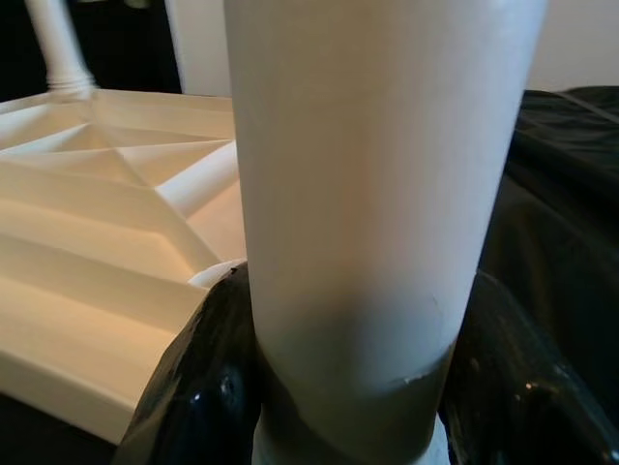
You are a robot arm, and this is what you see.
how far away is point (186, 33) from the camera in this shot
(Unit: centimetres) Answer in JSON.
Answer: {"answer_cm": 57.3}
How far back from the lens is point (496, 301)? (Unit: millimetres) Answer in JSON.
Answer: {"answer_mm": 64}
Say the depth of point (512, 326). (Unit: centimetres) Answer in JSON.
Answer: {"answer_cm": 6.0}
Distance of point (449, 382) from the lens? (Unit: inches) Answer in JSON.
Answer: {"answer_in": 2.6}
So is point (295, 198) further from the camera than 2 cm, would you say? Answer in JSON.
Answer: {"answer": true}
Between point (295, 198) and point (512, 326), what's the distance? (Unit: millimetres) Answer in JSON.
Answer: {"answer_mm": 39}
